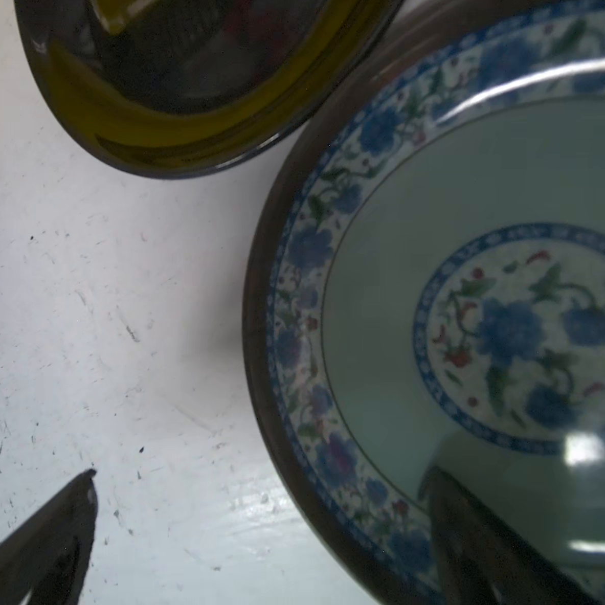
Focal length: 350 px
Would lifting the teal-patterned plate at x=518, y=337 straight up in the picture leave it on the right side of the image? Answer: Yes.
If the image is split into two equal columns numbered 0 and 1 from the left, which holds the teal-patterned plate at x=518, y=337, column 0 or column 1? Answer: Column 1.
